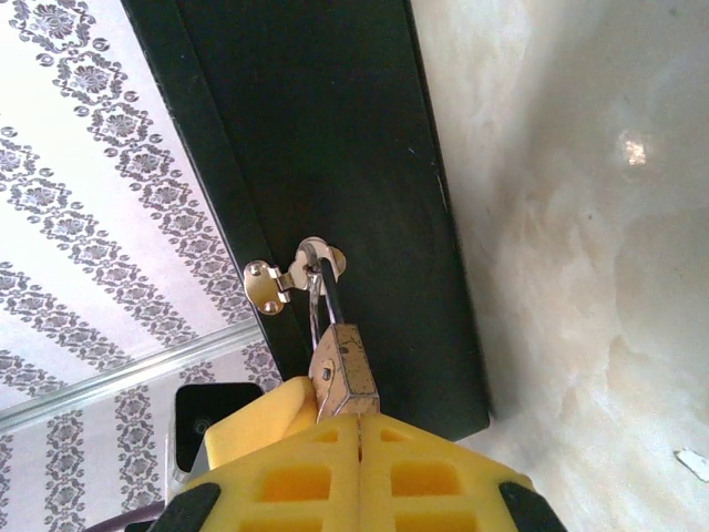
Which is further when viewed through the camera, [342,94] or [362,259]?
[362,259]

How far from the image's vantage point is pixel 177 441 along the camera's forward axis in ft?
0.603

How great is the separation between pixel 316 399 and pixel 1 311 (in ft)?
2.506

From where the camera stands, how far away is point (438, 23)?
136 millimetres

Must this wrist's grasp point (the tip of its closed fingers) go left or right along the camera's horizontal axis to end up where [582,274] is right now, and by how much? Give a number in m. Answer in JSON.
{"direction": "right", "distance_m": 0.058}

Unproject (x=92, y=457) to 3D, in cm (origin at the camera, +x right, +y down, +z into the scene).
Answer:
(-50.1, 35.6, 82.4)

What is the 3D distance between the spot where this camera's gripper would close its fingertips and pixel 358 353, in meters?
0.023

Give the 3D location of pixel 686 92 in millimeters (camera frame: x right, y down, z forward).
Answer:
(53, -29, 69)

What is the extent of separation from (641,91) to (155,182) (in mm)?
608

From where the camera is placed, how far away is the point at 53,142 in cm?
49.5

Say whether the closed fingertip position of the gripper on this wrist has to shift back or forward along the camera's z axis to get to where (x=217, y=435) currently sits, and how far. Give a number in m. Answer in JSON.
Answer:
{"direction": "forward", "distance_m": 0.028}

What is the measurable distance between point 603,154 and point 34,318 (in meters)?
0.842

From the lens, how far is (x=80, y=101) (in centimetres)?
47.1

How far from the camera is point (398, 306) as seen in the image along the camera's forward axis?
7.35 inches

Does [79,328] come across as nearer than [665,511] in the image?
No

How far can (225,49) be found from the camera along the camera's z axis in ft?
0.449

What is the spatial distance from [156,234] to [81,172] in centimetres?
14.5

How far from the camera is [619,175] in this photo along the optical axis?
8.8 centimetres

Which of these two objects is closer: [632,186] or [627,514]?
[632,186]

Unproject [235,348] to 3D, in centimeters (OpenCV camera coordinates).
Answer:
(-25.3, 16.5, 92.3)

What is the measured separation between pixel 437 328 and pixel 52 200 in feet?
1.854

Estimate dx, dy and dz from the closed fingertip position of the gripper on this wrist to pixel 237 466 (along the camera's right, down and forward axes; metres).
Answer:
(-0.019, -0.004, -0.024)

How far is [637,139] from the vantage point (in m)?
0.081

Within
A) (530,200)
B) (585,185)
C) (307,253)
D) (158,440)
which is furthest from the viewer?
(158,440)

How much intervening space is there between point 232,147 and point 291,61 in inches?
1.37

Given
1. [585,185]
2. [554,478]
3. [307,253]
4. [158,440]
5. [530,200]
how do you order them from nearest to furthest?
[585,185], [530,200], [307,253], [554,478], [158,440]

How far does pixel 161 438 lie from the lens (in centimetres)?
83.6
